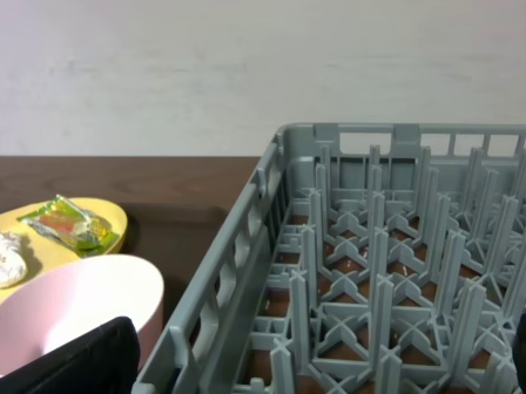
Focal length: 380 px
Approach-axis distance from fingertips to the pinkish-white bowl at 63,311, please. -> 0.171 metres
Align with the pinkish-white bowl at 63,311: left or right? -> left
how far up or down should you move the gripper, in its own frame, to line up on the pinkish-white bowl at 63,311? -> down by 0.132 metres
